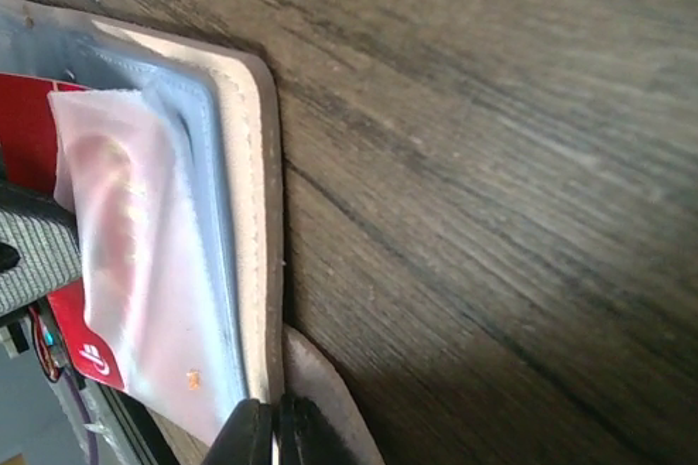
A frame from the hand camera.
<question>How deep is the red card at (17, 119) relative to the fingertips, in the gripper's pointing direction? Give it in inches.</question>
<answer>Around 1.5in.</answer>
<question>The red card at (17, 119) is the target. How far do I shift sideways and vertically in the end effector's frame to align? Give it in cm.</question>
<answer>Left: 5.3cm, then up: 4.5cm.</answer>
